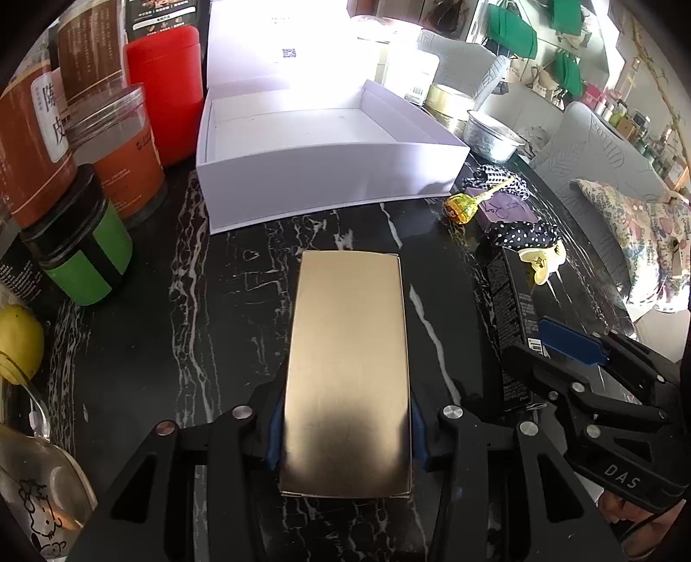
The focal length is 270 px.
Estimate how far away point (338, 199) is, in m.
0.20
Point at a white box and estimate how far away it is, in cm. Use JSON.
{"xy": [353, 145], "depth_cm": 15.9}
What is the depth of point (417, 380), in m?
0.10
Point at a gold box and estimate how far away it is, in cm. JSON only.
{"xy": [346, 424], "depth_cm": 8.1}
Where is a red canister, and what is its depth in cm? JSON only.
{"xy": [181, 100], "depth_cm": 16.8}
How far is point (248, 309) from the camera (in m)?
0.15
